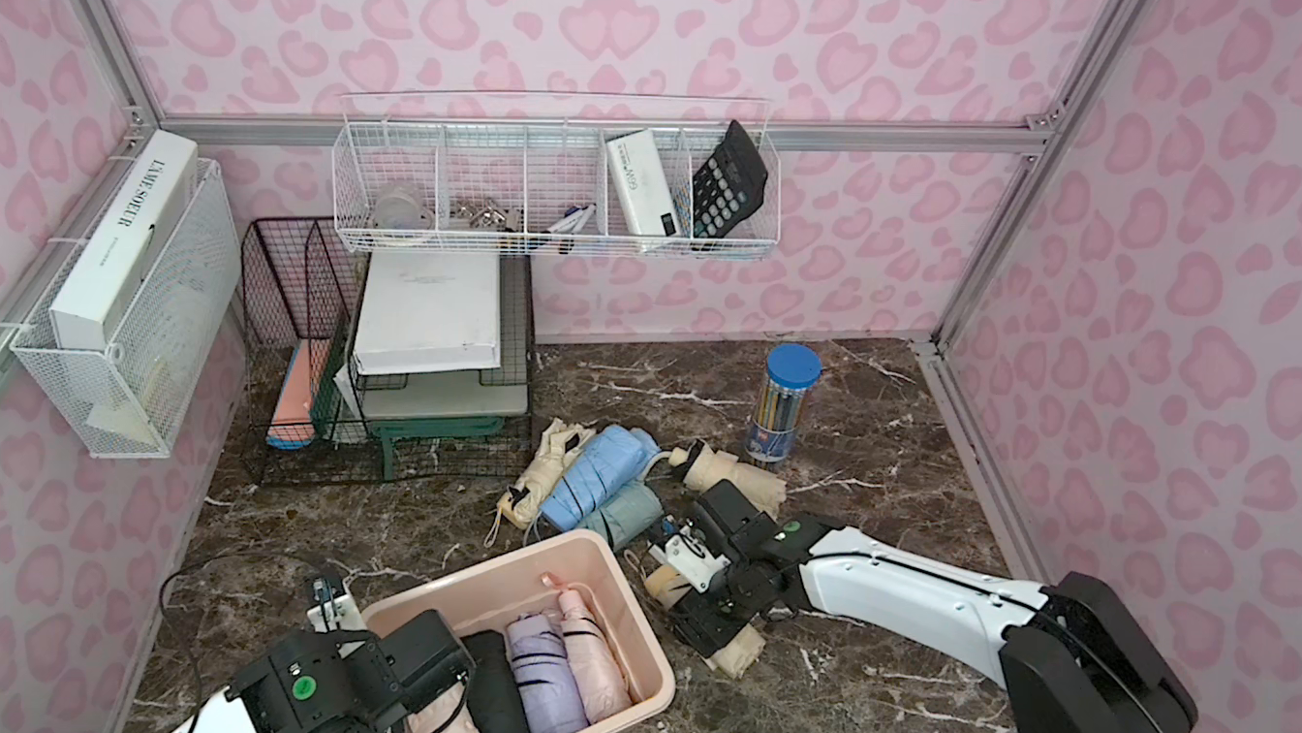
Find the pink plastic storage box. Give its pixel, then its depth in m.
(588, 562), 0.839 m
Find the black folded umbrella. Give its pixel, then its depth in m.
(500, 709), 0.814 m
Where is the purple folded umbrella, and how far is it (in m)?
(553, 707), 0.815 m
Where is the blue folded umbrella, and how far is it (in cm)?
(613, 457), 99.2 cm
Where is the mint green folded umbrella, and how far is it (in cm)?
(630, 514), 97.0 cm
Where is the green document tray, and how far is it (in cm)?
(479, 402), 94.2 cm
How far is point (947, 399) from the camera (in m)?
1.175
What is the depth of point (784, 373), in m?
0.914
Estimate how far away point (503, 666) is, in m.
0.859
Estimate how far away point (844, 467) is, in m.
1.068
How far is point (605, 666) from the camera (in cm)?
82.7
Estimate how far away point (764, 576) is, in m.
0.639
